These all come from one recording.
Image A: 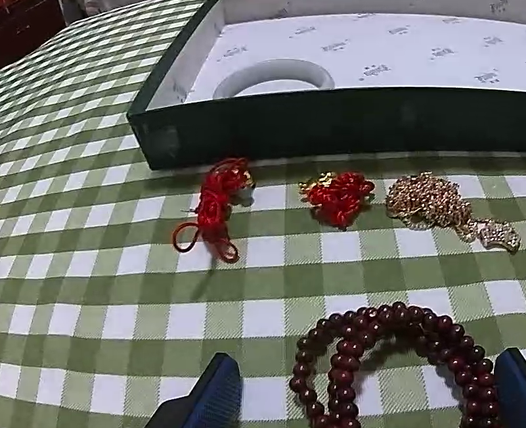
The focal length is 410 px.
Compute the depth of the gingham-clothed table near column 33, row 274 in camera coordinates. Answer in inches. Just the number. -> 6.7
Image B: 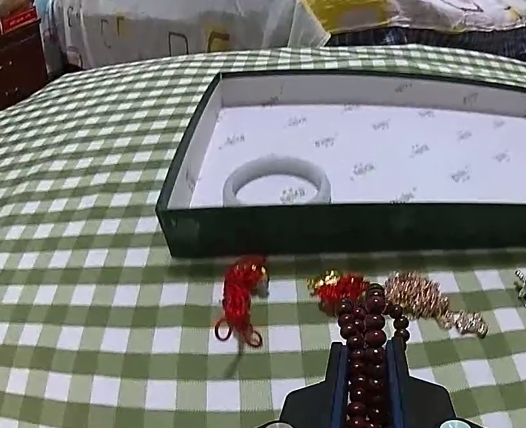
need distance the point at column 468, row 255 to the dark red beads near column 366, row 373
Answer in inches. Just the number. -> 5.5
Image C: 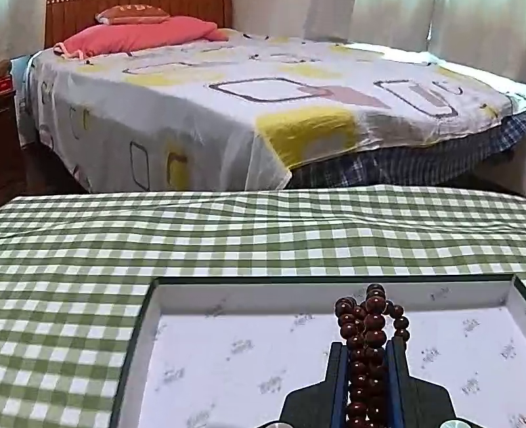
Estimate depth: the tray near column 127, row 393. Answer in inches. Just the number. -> 9.2
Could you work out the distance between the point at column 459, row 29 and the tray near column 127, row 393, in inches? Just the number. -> 72.3
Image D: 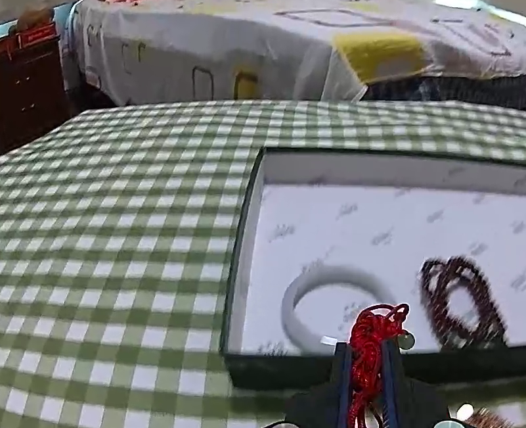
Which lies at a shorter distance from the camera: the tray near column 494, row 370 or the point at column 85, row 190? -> tray near column 494, row 370
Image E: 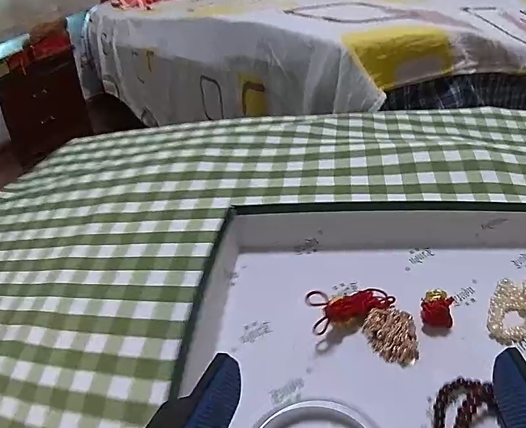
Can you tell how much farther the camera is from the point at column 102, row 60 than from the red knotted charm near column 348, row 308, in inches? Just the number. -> 58.2
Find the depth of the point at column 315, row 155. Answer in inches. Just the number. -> 14.9
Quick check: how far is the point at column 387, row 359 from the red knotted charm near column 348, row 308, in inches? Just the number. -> 1.4
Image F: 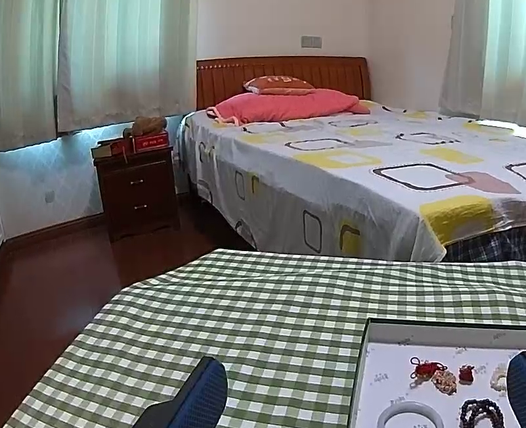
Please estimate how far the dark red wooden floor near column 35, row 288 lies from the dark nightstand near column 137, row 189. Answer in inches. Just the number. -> 31.1
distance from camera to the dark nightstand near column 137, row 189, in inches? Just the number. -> 87.5
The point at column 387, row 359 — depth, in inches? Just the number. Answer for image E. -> 7.6
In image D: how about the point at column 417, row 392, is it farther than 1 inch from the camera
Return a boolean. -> true
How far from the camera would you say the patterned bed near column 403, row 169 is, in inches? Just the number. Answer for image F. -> 41.1
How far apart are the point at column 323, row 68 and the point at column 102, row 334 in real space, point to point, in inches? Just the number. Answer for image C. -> 43.3
